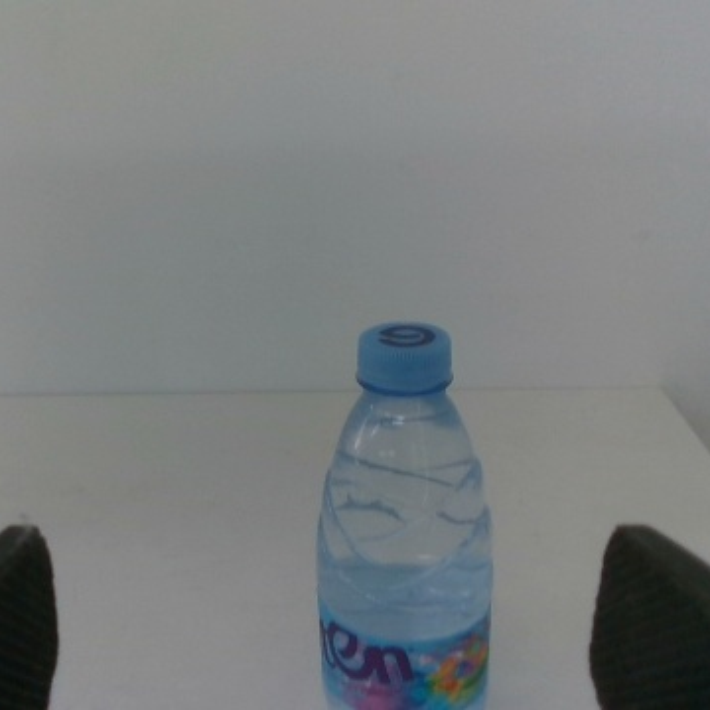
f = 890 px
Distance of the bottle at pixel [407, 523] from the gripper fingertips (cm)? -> My estimate: 19.1cm.
